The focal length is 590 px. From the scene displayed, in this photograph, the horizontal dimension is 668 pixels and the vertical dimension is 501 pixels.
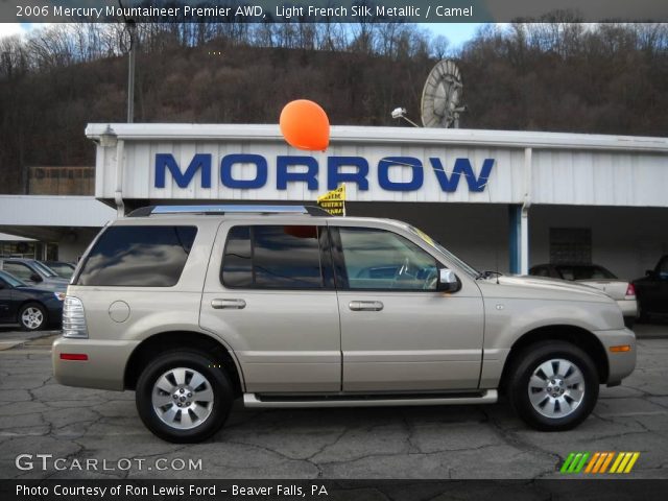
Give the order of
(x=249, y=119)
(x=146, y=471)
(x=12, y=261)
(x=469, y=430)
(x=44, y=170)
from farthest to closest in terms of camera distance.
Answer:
(x=249, y=119)
(x=44, y=170)
(x=12, y=261)
(x=469, y=430)
(x=146, y=471)

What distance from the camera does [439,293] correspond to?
4879mm

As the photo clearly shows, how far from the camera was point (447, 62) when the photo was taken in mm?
14828

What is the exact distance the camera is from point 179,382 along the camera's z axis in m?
4.72

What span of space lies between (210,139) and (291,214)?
6.48 m

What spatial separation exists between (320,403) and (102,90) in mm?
53934

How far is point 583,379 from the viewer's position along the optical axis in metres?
4.96

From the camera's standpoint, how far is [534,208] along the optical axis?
1523 cm

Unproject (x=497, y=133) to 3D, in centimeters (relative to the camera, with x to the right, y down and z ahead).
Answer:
(318, -229, 1155)

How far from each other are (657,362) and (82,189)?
3437cm

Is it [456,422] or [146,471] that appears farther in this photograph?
[456,422]

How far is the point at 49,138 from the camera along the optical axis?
59.0 meters

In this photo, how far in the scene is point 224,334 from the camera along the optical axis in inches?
186

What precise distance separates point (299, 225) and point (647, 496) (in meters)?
3.16

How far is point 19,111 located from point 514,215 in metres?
58.8

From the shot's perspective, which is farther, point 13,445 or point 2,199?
point 2,199

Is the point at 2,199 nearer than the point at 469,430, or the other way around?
the point at 469,430

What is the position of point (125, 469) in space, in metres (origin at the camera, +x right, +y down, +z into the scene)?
(-1.50, 1.58, 4.27)

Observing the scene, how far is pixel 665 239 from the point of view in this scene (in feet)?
55.7

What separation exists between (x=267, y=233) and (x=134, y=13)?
13.7 metres

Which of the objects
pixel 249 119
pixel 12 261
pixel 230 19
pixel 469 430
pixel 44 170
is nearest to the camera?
pixel 469 430

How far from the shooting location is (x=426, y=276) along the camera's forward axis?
497 cm

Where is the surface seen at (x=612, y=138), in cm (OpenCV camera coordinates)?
(548, -221, 1168)
